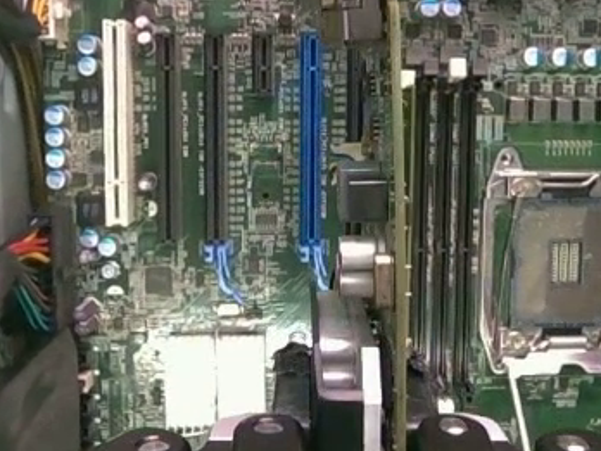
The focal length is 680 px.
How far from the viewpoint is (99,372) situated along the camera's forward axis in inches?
12.24

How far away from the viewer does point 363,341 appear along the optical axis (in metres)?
0.129

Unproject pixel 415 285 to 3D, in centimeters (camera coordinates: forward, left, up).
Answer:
(30.4, -5.1, -2.6)

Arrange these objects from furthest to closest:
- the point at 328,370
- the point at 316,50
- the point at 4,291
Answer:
the point at 316,50
the point at 4,291
the point at 328,370

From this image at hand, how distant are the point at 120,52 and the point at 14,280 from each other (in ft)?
0.321

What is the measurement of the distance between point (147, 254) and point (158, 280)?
0.012 m

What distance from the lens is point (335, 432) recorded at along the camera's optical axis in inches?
4.54

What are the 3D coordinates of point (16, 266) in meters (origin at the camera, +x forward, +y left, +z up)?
(0.254, 0.105, -0.015)

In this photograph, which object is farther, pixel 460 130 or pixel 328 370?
pixel 460 130

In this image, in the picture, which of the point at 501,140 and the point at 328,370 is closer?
the point at 328,370

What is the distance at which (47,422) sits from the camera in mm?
255

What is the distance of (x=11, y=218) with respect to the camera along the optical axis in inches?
10.99

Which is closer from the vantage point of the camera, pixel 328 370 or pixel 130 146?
pixel 328 370

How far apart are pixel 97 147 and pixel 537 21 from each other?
7.87 inches

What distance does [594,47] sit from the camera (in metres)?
0.291

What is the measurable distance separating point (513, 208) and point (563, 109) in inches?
1.90

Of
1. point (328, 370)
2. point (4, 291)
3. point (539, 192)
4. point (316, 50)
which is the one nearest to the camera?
point (328, 370)

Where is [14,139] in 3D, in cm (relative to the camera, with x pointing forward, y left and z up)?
(28.0, 11.8, 3.6)

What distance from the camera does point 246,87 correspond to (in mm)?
291

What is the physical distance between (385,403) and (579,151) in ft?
0.716

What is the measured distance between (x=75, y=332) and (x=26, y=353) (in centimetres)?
4.9

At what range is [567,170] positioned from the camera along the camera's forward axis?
300mm

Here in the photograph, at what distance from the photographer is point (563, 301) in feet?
1.014
